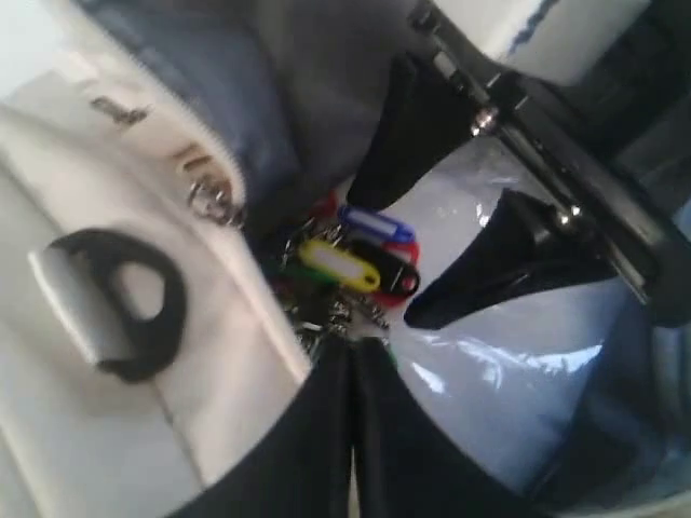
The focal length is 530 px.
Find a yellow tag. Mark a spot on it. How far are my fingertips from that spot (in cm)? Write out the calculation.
Where the fingertips would meet: pixel (351, 376), depth ~ 12.0 cm
Yellow tag: pixel (317, 254), depth ~ 28.3 cm
Forward = object depth - fingertip depth = 28.3 - 12.0 = 16.3 cm
Right of the fingertips ~ -1.6 cm
Down from the fingertips ~ -2.2 cm
Distance = sqrt(forward**2 + right**2 + down**2) = sqrt(16.3**2 + (-1.6)**2 + (-2.2)**2) = 16.5 cm
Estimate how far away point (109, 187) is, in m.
0.182
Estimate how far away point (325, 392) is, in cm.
9.1
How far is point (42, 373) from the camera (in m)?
0.140
